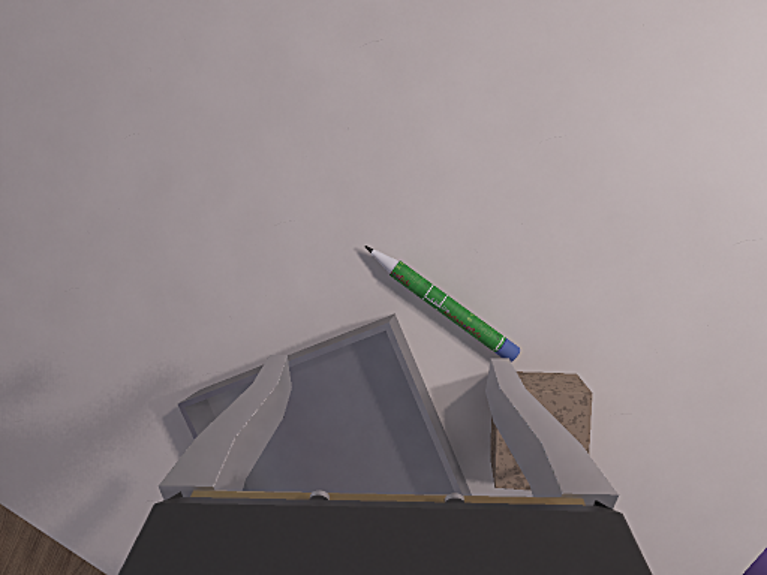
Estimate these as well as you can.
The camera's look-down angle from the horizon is 77 deg.
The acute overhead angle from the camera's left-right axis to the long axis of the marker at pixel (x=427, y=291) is 35 deg.
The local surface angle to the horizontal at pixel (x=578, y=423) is 0 deg.
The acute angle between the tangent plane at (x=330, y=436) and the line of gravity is 90 deg.
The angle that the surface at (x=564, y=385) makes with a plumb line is 1 deg.
